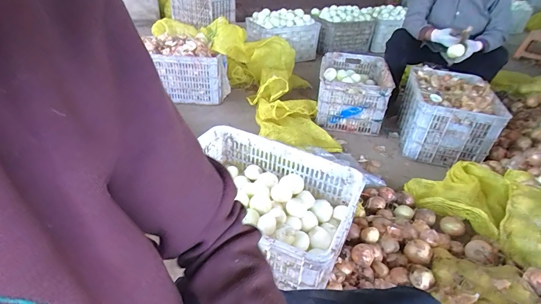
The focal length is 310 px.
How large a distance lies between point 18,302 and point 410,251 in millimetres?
991

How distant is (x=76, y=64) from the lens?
0.149 meters

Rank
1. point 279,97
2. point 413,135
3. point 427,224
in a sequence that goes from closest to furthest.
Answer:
point 427,224 < point 413,135 < point 279,97

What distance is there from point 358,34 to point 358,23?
0.084 metres

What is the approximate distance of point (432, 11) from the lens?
5.141ft

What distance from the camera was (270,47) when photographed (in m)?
1.931

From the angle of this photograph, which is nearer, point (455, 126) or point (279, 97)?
point (455, 126)

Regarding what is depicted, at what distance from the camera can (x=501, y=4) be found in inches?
52.45

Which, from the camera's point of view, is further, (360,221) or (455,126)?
(455,126)

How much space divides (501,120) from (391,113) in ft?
1.809

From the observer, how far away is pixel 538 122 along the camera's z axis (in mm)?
1274

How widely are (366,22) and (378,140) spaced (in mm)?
1266

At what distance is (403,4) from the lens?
86.17 inches

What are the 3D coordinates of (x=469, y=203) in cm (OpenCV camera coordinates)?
(64.0, 16.6, 101.2)

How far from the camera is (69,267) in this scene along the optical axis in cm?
14.8

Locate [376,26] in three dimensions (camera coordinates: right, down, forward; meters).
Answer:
(0.795, -0.941, 2.363)

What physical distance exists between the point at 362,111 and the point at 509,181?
0.651m

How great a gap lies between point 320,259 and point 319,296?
28.2cm

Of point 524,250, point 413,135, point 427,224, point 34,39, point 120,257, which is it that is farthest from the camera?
point 413,135

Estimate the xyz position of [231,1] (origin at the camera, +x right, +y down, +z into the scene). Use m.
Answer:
(-0.278, -1.075, 2.252)

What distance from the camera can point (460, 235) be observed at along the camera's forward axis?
104.0 centimetres

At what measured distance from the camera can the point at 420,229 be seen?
39.61 inches
